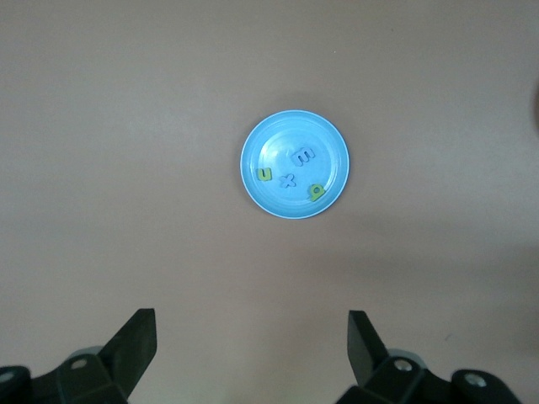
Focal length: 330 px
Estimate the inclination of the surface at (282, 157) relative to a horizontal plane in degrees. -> 2 deg
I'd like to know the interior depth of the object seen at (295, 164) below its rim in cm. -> 1.5 cm
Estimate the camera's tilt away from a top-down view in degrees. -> 7 deg
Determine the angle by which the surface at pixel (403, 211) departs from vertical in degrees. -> 90 deg
